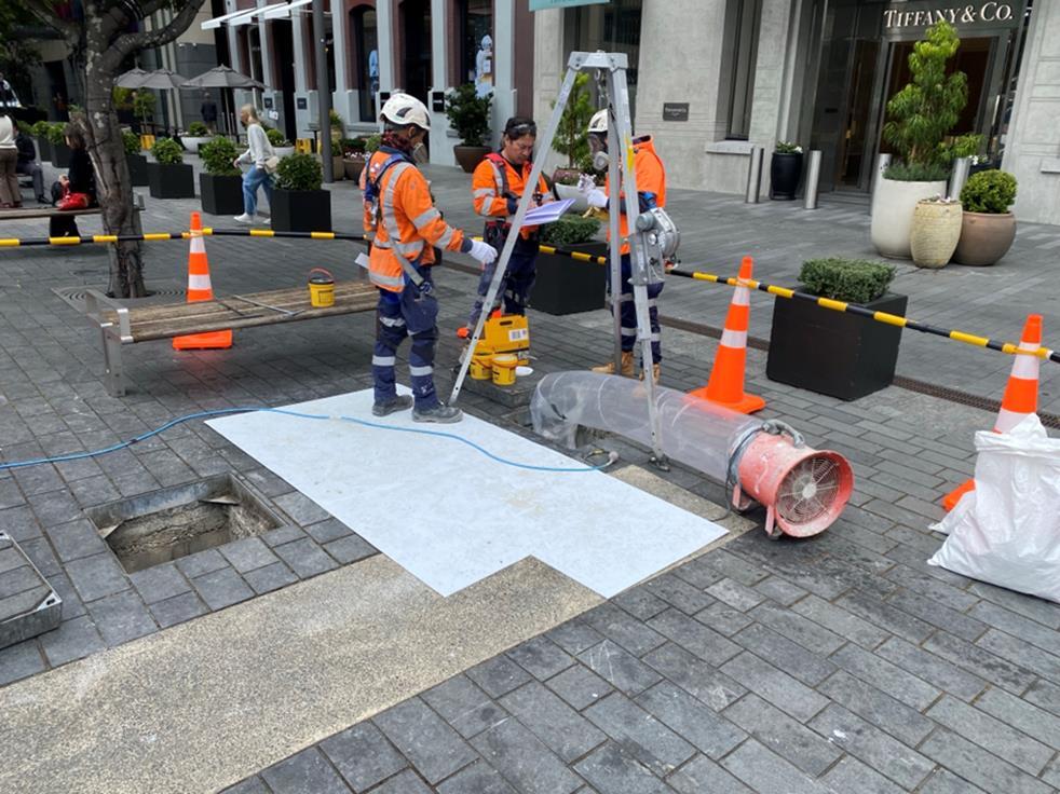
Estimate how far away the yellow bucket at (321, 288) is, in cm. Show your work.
Opposite edges: (320, 267), (322, 308)
Real size ≈ 30.4 cm
Size in the image = √((322 − 320)² + (308 − 267)²) = 41 px
Focal length ≈ 860 px
Distance = focal length × real size ÷ size in the image = 860 × 30.4 ÷ 41 = 637.7 cm
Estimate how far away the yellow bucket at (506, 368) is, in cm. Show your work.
Opposite edges: (505, 353), (505, 386)
Real size ≈ 22.7 cm
Size in the image = 386 − 353 = 33 px
Distance = focal length × real size ÷ size in the image = 860 × 22.7 ÷ 33 = 591.6 cm
